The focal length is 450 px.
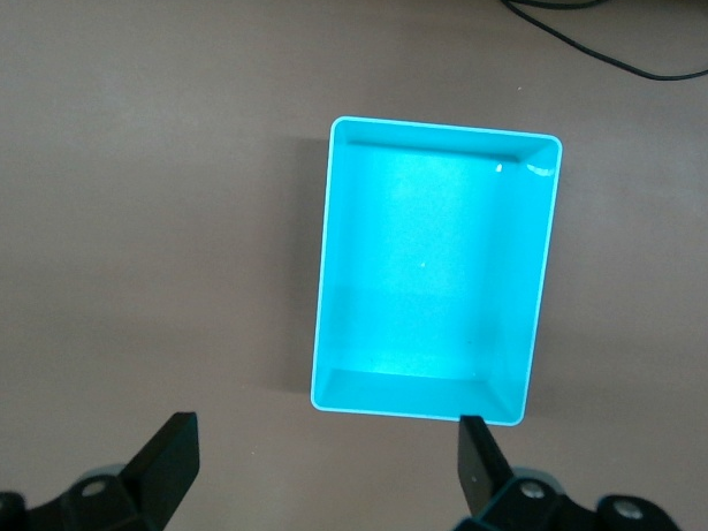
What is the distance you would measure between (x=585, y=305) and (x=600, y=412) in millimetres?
152

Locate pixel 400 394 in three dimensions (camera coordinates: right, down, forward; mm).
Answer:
(55, 154, 532)

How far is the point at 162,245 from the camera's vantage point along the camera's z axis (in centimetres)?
58.1

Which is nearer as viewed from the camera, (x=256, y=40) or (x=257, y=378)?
(x=256, y=40)

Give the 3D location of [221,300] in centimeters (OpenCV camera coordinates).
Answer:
(-17.4, 4.5, 58.9)

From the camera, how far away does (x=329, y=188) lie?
44.2cm

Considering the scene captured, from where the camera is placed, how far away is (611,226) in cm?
56.3

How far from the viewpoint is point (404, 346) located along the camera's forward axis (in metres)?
0.588

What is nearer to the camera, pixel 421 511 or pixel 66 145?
pixel 66 145

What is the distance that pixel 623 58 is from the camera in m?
0.535

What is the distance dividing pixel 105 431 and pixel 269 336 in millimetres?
270

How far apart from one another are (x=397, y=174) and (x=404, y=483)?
1.382 feet

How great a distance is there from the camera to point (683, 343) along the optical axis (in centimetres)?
58.1

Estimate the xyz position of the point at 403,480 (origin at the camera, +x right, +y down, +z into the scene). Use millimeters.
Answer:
(69, 299, 616)

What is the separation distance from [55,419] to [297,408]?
33.6cm

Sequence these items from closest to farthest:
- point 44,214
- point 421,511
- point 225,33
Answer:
point 225,33 < point 44,214 < point 421,511

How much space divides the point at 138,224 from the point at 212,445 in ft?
1.034

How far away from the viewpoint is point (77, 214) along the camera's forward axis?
1.898ft

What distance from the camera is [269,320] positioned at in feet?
1.937

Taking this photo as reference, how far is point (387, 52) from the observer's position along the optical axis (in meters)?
0.542

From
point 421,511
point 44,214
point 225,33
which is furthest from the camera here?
point 421,511

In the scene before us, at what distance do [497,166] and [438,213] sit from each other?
95 millimetres
